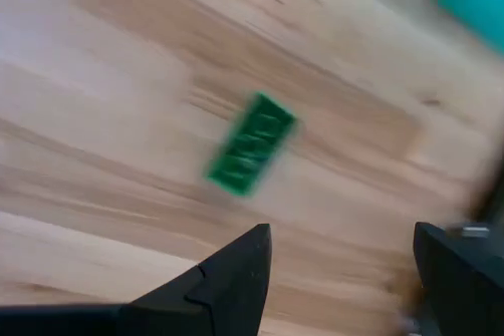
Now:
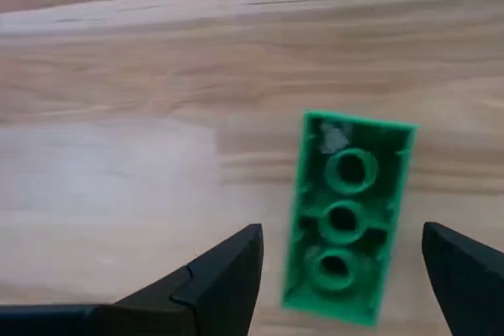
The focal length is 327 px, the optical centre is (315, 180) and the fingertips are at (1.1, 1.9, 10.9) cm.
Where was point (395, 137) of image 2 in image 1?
[289, 118]
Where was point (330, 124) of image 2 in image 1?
[264, 100]
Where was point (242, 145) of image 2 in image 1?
[207, 87]
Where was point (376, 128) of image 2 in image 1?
[284, 112]
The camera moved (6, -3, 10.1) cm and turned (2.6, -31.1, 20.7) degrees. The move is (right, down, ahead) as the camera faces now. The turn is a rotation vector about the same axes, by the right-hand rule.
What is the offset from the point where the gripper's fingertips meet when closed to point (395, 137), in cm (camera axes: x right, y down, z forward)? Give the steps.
In image 1: (289, 118)
Lens distortion: small
Without the rotation = (289, 118) rotated by (-2.6, 31.1, -20.7) degrees = (453, 108)
Parallax in x = 453 - 395 = 58 px
Pixels from centre = 453 - 315 = 138 px
Depth = (focal length * move right - pixels from centre * move ahead) / parallax = (327 * 6 - 138 * 10.1) / 58 = (1962 - 1393.8) / 58 = 568.2 / 58 = 9.8 cm
Right of the camera = (x - centre x) * depth / focal length = (395 - 315) * 9.8 / 327 = 2.4 cm
Down from the camera = (y - centre y) * depth / focal length = (137 - 180) * 9.8 / 327 = -1.3 cm
From the fingertips = (right, down, depth) - fingertips = (2.4, -1.3, 9.8) - (1.1, 1.9, 10.9) = (1.3, -3.2, -1.1) cm
Between the fingers? no
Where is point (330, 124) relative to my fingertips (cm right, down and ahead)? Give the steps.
In image 1: (264, 100)
Lens distortion: small
Without the rotation = (264, 100) rotated by (-2.6, 31.1, -20.7) degrees = (420, 103)
Parallax in x = 420 - 330 = 90 px
Pixels from centre = 420 - 315 = 105 px
Depth = (focal length * move right - pixels from centre * move ahead) / parallax = (327 * 6 - 105 * 10.1) / 90 = (1962 - 1060.5) / 90 = 901.5 / 90 = 10.0 cm
Right of the camera = (x - centre x) * depth / focal length = (330 - 315) * 10.0 / 327 = 0.5 cm
Down from the camera = (y - centre y) * depth / focal length = (124 - 180) * 10.0 / 327 = -1.7 cm
From the fingertips = (right, down, depth) - fingertips = (0.5, -1.7, 10.0) - (1.1, 1.9, 10.9) = (-0.6, -3.6, -0.9) cm
Between the fingers? no
